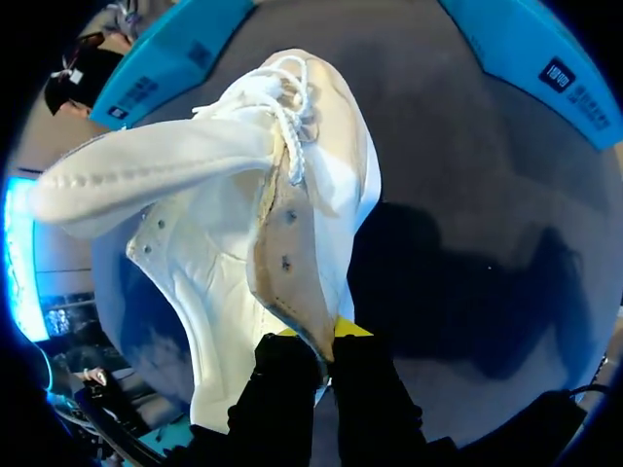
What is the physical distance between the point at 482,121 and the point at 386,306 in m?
0.214

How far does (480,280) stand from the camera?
14.4 cm

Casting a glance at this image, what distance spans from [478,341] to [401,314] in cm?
9.4

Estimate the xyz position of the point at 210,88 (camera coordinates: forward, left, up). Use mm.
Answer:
(209, 173, 228)

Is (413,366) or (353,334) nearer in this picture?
(353,334)

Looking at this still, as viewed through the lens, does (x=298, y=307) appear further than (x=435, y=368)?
No

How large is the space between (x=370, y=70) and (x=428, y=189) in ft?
0.483

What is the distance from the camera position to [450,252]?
0.495 ft

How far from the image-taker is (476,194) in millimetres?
145

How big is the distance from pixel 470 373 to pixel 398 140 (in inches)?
9.71

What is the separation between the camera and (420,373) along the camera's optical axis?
15.3 cm

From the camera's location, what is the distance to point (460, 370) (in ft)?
0.470

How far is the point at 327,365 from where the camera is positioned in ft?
0.253

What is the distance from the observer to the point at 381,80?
0.162m

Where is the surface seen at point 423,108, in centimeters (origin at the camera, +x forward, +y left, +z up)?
(15.4, -9.6, 12.8)

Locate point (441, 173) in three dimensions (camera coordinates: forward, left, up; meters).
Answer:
(0.152, -0.101, 0.057)

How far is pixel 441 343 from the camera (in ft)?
0.492

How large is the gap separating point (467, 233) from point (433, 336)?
9.7cm

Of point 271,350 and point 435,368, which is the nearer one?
point 271,350

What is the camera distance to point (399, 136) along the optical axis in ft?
0.523
